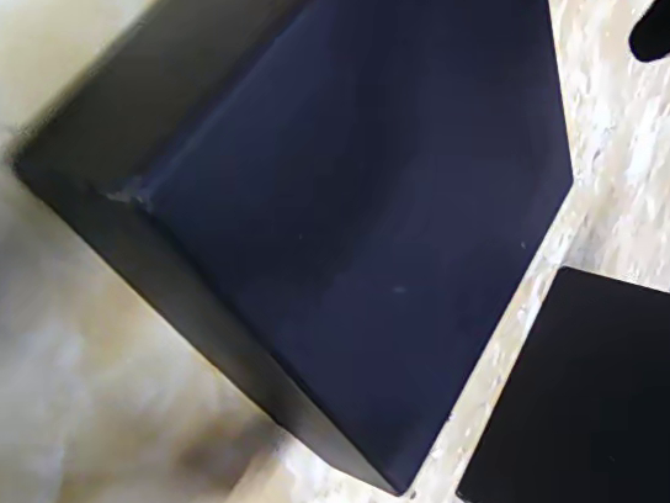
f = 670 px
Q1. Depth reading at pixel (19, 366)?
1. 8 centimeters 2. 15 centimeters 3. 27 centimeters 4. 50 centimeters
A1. 2.

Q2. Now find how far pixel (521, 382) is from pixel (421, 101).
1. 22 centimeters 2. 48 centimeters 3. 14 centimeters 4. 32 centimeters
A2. 1.

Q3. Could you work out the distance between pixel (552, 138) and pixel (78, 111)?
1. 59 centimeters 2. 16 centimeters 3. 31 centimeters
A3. 2.

